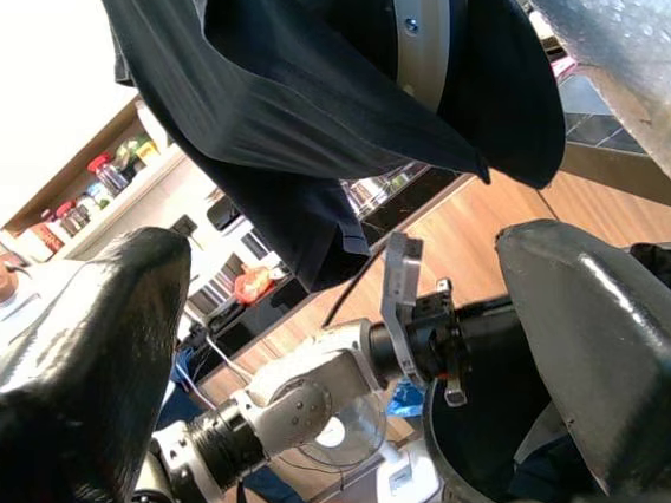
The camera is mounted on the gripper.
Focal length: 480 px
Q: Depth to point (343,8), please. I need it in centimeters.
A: 32.9 centimeters
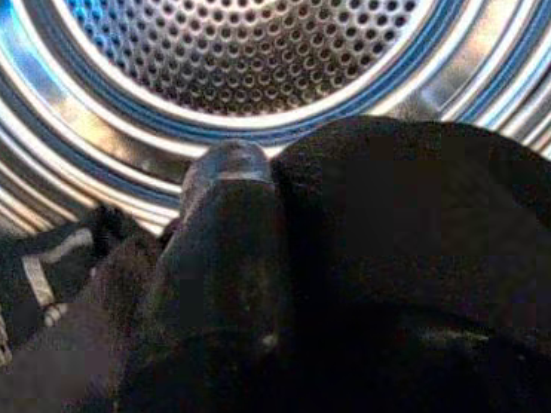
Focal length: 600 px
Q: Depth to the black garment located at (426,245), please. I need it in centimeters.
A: 7.6 centimeters
